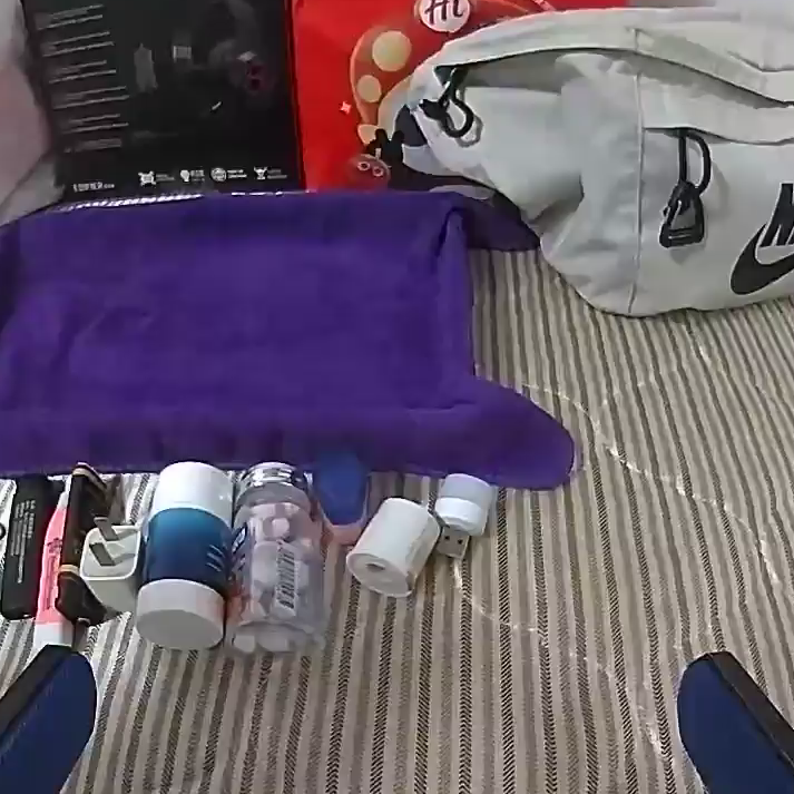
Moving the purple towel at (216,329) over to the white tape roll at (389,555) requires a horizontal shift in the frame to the right.
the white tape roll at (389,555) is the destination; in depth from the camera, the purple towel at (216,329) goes closer
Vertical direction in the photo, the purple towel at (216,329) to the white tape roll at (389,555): down.
